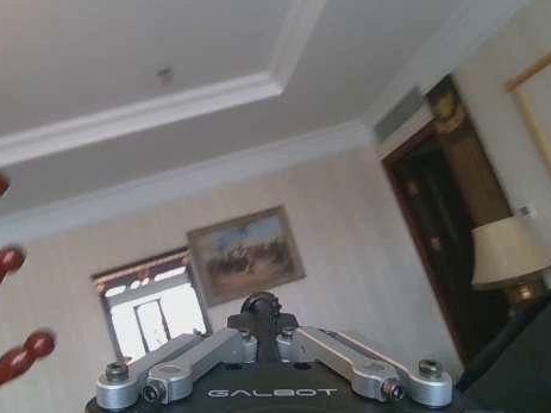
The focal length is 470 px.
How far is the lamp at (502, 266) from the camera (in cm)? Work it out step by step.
True span ≈ 38.9 cm
Endpoints: (475, 289), (533, 240)
Apparent span = √((533 - 475)² + (289 - 240)²) = 76 px
Distance = focal length × true span / apparent span = 470 × 38.9 / 76 = 240.6 cm
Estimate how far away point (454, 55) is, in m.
2.819
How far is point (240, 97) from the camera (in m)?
2.909
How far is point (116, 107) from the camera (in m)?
2.725
